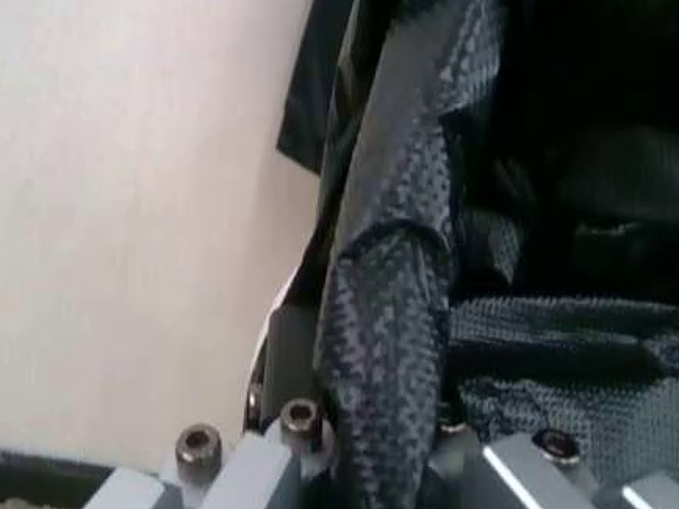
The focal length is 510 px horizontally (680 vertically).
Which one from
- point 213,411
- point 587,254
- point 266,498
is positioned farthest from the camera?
point 213,411

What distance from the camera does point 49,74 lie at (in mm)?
309

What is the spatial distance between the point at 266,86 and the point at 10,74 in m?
0.161

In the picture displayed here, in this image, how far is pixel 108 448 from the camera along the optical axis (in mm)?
452

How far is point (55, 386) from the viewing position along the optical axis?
411mm

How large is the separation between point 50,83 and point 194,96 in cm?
9.0

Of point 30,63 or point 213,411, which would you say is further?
point 213,411

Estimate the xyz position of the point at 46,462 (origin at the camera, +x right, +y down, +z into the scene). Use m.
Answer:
(-0.272, 0.145, 0.442)

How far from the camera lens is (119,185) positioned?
350 millimetres

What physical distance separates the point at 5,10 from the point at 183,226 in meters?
0.150

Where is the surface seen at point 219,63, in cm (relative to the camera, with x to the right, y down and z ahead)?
(-7.7, -9.2, 32.9)

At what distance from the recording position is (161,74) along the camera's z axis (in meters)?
0.324

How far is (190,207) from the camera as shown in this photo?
0.370 meters

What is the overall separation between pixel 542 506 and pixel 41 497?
1.685ft

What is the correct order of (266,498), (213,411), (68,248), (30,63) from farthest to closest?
(213,411) → (68,248) → (30,63) → (266,498)

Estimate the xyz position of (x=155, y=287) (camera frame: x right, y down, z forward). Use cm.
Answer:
(-14.5, 2.0, 39.2)

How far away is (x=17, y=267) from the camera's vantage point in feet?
1.179

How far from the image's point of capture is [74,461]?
0.450m

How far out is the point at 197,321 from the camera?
0.416 metres

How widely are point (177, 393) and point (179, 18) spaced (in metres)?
0.245

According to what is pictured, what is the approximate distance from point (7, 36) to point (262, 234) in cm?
19.2

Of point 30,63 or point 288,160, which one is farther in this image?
point 288,160

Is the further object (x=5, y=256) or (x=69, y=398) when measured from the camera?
(x=69, y=398)
